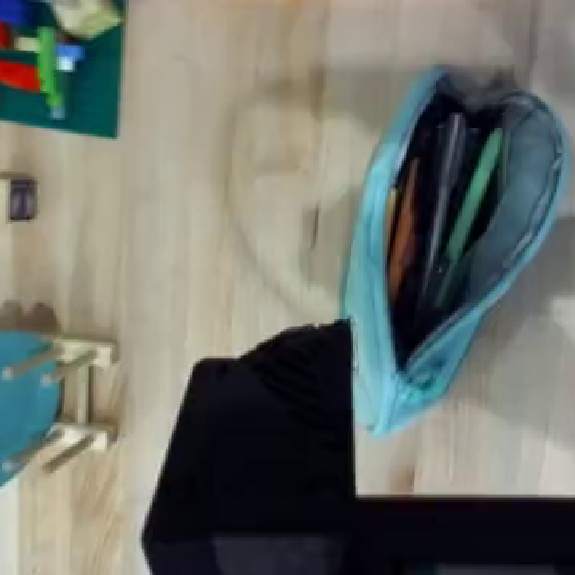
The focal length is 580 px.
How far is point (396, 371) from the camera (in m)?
0.328
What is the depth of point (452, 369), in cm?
38.8
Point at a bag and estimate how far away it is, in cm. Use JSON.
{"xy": [396, 385], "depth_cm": 32.7}
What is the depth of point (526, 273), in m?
0.403
